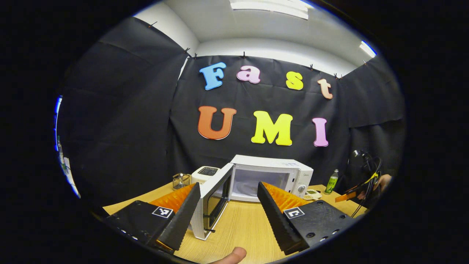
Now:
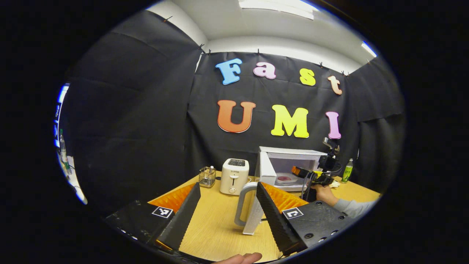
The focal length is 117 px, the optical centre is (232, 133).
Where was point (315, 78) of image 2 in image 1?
[303, 81]
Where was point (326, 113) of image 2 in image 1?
[312, 119]
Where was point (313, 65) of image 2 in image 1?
[302, 68]
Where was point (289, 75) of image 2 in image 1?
[275, 79]
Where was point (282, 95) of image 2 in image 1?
[266, 100]
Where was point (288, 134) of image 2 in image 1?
[270, 141]
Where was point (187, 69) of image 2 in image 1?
[171, 75]
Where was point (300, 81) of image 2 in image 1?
[286, 85]
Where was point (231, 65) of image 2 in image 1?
[214, 69]
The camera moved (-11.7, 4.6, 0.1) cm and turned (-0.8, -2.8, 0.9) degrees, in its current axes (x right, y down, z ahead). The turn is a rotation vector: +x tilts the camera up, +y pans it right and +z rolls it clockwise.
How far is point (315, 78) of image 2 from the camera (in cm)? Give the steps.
Match in image 1: (303, 81)
Lens distortion: too large to triangulate
Depth by eye ≈ 88.8 cm
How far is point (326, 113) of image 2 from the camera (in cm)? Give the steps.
Match in image 1: (312, 119)
Lens distortion: too large to triangulate
Depth by eye ≈ 82.3 cm
